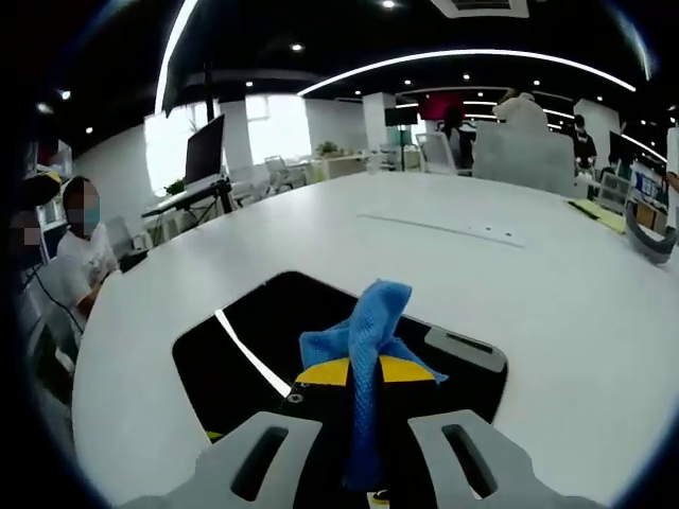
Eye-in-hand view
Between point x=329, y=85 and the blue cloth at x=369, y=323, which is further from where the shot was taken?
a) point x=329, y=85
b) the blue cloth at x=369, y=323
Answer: a) point x=329, y=85
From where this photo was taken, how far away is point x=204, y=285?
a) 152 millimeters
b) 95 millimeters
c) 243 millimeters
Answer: c) 243 millimeters
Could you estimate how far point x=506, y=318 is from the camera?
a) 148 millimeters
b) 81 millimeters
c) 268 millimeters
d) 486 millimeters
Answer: a) 148 millimeters
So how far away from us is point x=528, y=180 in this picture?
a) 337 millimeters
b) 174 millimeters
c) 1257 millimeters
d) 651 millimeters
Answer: d) 651 millimeters
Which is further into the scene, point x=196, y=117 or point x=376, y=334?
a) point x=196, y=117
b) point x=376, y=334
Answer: a) point x=196, y=117
